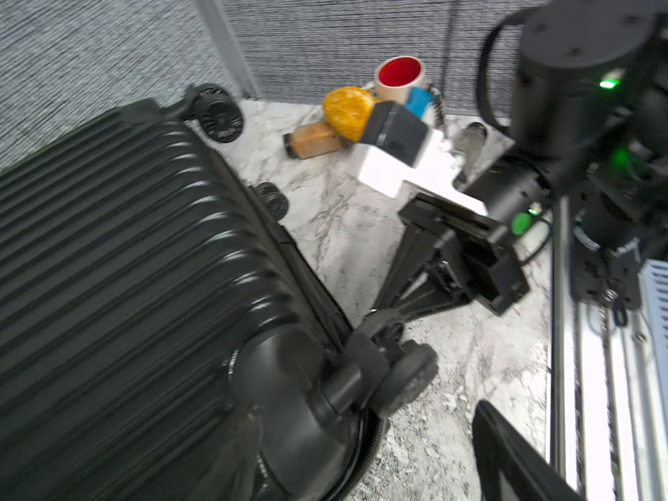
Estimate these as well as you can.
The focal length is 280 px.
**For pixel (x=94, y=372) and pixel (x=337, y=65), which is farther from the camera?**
Pixel (x=337, y=65).

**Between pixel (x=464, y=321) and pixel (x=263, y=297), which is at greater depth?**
Pixel (x=464, y=321).

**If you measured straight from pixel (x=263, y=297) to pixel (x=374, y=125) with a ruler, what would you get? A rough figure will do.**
~115 millimeters.

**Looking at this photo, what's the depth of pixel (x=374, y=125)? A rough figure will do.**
~163 millimeters.

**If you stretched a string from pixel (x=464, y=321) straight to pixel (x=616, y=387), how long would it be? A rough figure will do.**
~163 millimeters.

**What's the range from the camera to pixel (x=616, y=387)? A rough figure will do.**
~270 millimeters.

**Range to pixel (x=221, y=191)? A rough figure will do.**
~223 millimeters.

